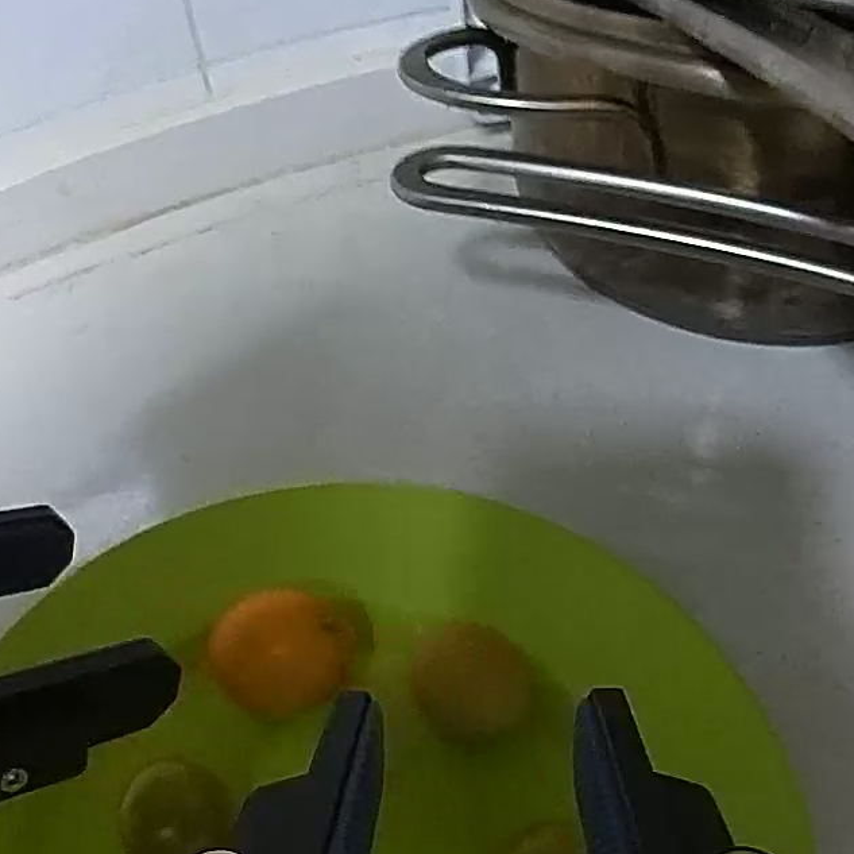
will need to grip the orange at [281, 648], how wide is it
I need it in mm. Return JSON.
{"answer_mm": 34}
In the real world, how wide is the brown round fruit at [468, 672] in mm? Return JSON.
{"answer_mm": 28}
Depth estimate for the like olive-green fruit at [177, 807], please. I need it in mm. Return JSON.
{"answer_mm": 165}
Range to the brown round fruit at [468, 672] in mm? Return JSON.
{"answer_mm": 186}
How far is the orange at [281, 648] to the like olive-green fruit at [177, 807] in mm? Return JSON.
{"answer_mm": 44}
